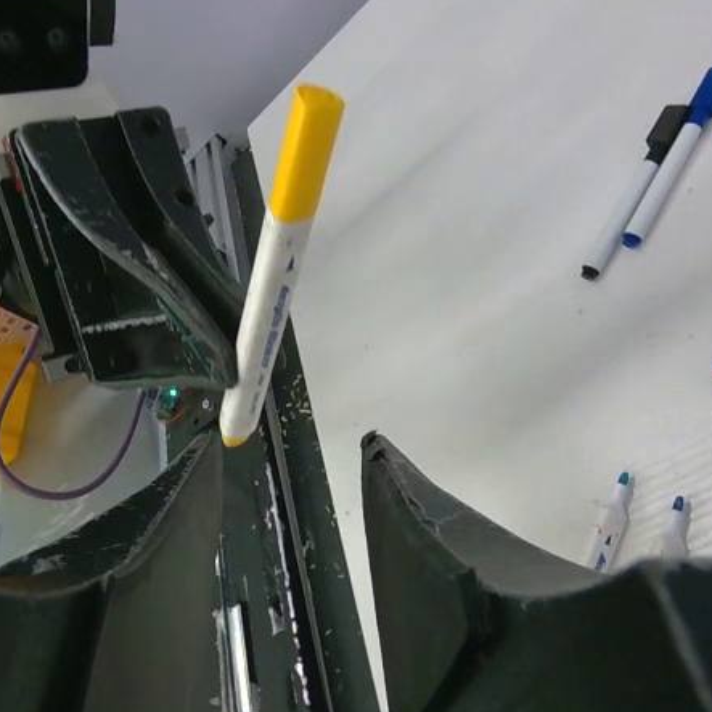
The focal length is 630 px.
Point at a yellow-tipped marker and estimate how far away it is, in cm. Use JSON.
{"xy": [315, 119], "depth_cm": 13.6}
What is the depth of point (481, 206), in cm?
42.2
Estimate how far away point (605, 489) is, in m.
0.297
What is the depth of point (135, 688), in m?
0.067
